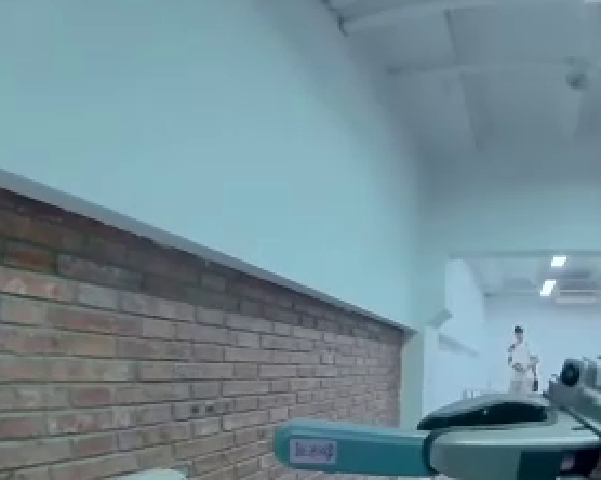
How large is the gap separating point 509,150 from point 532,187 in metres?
0.40

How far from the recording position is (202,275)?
102.5cm

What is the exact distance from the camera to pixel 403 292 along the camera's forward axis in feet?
6.73

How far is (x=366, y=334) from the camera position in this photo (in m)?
1.83

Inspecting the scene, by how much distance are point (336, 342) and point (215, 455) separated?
2.676ft

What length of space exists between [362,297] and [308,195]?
1.882ft

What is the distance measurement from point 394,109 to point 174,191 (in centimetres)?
174.6

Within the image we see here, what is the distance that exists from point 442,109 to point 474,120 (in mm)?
295

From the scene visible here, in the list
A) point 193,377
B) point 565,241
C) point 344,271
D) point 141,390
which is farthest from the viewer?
point 565,241

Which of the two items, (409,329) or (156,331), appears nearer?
(156,331)

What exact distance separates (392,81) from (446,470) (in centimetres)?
238.3

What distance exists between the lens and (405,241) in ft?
7.10

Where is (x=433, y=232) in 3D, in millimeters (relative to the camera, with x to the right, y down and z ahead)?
(1009, -98, 2471)

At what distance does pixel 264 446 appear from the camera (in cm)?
105.8

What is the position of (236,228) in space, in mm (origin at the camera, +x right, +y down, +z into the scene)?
(-177, -35, 989)

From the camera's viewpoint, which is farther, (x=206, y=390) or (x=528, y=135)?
(x=528, y=135)

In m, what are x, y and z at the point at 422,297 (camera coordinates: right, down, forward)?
(0.887, 0.399, 2.307)

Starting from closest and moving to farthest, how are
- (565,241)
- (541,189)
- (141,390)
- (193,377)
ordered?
(141,390), (193,377), (565,241), (541,189)

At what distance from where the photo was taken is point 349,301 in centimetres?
145.4

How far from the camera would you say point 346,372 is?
5.216 ft

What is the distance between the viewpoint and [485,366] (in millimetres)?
3612

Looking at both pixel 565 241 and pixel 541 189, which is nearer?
pixel 565 241

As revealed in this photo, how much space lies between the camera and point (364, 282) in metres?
1.60
